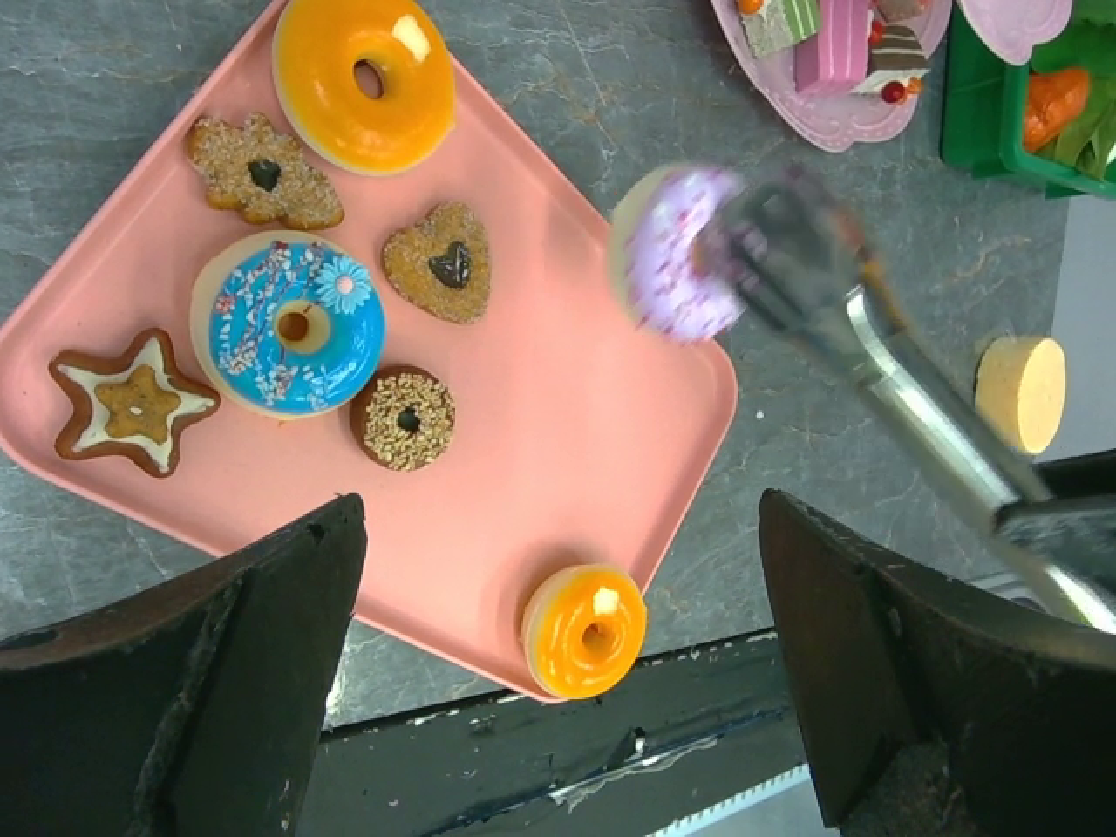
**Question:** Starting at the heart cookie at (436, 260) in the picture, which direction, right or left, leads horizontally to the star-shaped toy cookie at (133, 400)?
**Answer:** left

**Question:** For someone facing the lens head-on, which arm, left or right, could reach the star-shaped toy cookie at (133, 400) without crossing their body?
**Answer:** right

